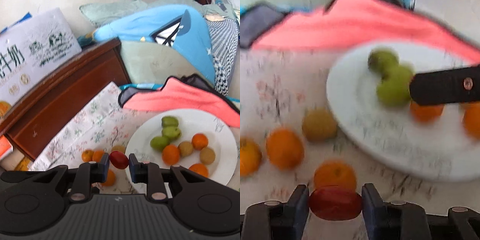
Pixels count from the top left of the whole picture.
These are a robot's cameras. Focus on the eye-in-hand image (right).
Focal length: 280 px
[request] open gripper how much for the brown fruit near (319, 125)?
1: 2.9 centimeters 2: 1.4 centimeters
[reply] 1
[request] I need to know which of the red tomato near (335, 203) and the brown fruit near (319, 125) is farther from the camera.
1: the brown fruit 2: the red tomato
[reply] 1
